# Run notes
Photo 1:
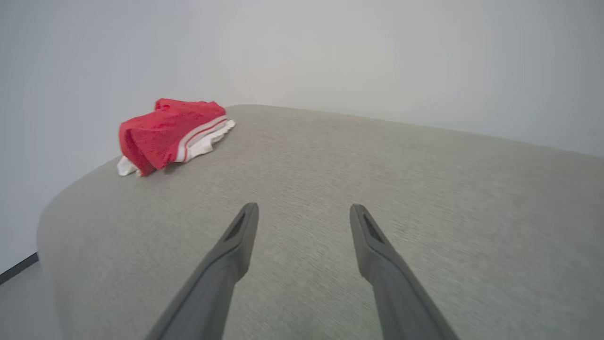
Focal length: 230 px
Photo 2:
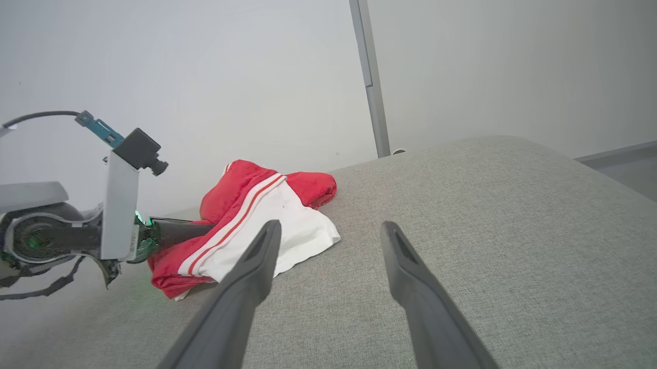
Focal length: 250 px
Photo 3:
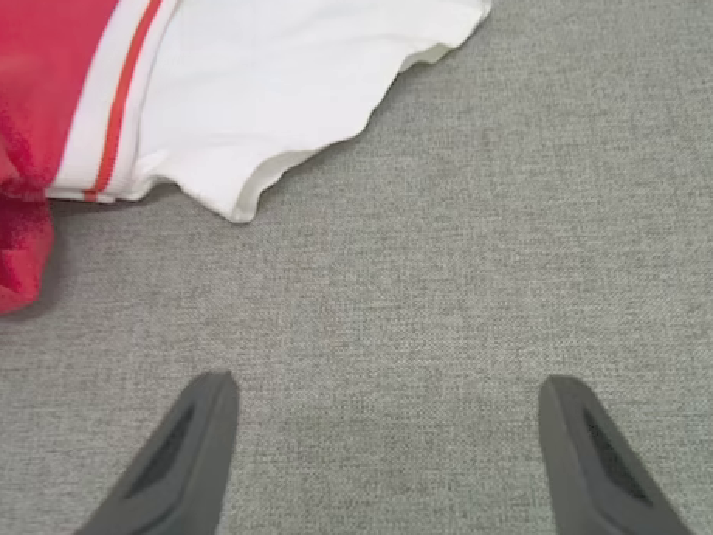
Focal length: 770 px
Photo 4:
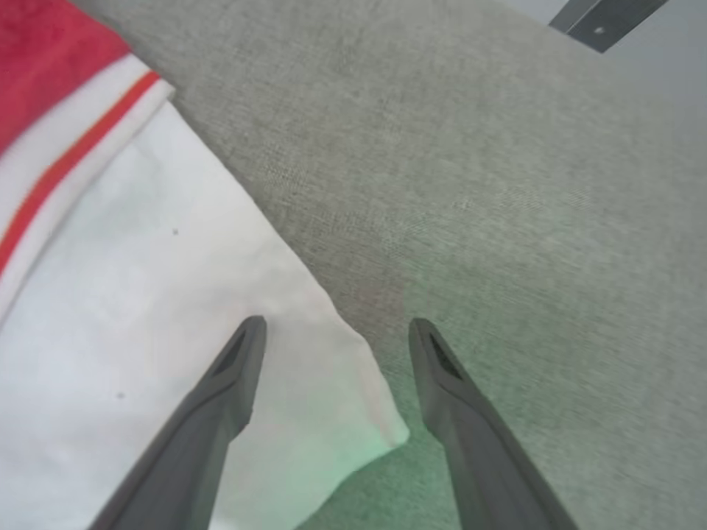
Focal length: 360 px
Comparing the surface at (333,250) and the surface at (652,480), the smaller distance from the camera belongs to the surface at (333,250).
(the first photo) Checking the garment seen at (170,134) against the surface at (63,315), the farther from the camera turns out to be the garment seen at (170,134).
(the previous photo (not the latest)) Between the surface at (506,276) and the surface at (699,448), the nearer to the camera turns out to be the surface at (699,448).
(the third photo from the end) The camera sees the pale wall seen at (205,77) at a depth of 55.7 cm.
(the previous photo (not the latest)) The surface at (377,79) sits 23.8 cm from the camera.
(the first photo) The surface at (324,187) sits 26.2 cm from the camera.
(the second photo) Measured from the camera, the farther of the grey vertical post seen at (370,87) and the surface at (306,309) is the grey vertical post seen at (370,87).
